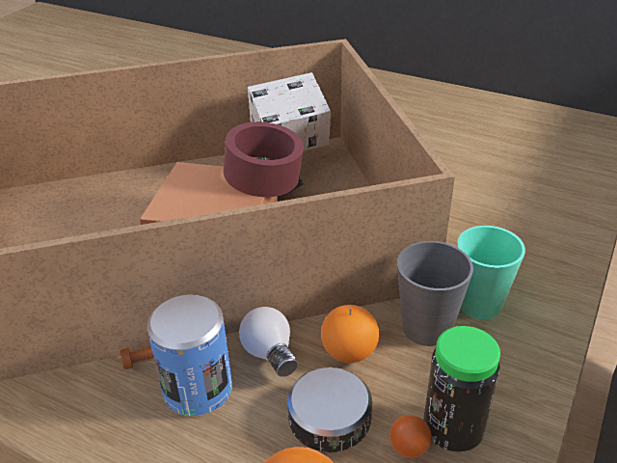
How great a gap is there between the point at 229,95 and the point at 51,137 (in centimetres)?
27.3

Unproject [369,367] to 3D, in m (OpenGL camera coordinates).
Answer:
(0.068, -0.151, -0.751)

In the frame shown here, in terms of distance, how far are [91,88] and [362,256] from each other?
1.601 ft

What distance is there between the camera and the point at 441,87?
50.59 inches

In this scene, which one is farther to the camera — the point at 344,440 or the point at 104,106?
the point at 104,106

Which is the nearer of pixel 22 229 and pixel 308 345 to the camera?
pixel 308 345

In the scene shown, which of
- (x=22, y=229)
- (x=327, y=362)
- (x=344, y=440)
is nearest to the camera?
(x=344, y=440)

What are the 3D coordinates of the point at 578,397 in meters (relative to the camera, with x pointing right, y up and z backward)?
(0.596, -0.366, -1.486)

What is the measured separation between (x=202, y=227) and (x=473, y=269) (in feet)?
0.993

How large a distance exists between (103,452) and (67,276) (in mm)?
180

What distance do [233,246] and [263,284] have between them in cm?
6.8

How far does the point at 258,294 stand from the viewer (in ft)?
2.528

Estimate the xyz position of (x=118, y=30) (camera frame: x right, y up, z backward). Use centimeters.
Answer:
(-43.2, 45.6, -153.9)

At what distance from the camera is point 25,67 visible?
1392mm

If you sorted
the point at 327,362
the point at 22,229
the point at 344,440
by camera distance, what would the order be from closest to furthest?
the point at 344,440, the point at 327,362, the point at 22,229

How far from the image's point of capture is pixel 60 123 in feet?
3.278

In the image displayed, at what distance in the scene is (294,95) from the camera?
0.976 metres

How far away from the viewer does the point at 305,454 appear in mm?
581

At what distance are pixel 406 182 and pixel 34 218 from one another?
558mm

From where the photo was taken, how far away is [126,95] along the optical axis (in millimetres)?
999

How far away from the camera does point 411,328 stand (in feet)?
2.511

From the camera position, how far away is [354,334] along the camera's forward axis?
720 millimetres
